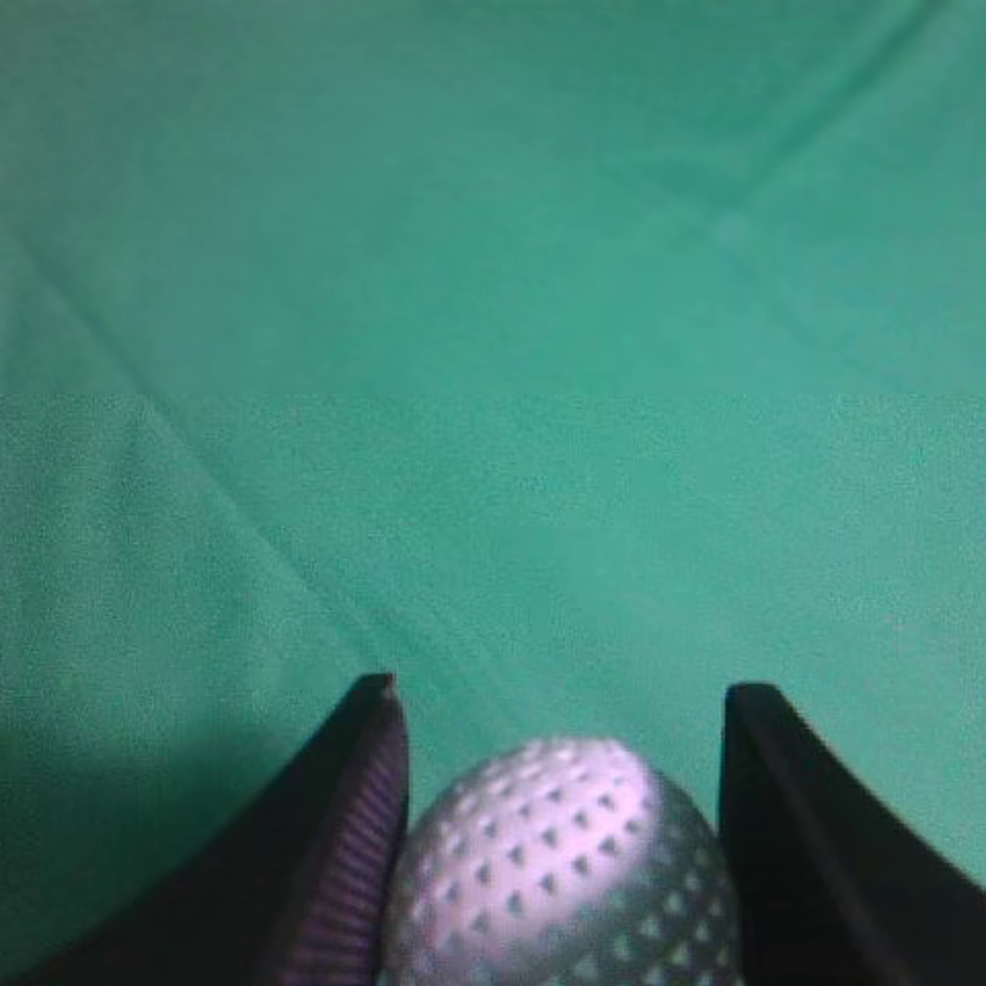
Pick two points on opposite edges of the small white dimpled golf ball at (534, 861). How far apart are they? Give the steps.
True span ≈ 3.3 cm
Endpoints: (399, 861), (722, 861)
Apparent span = 722 - 399 = 323 px
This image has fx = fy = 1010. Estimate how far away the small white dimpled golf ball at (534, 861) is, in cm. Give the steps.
Depth = focal length · true span / apparent span = 1010 · 3.3 / 323 = 10.3 cm
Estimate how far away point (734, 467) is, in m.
0.293
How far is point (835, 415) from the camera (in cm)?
29.6
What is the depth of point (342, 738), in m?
0.097
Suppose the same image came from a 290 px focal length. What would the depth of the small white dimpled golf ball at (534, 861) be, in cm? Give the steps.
Depth = focal length · true span / apparent span = 290 · 3.3 / 323 = 3.0 cm
